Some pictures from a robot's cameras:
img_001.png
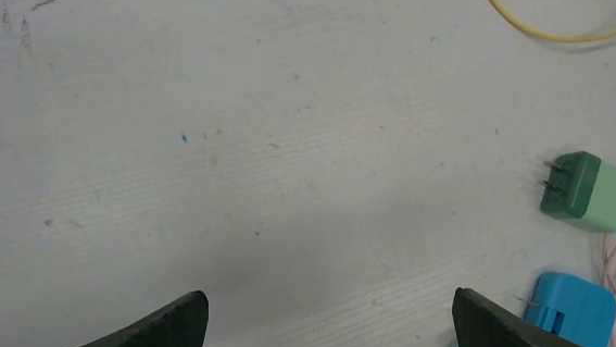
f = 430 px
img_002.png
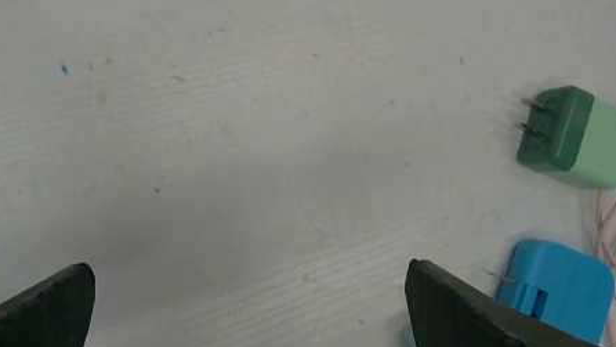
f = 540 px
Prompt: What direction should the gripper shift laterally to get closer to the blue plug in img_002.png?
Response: right

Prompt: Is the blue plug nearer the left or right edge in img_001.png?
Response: right

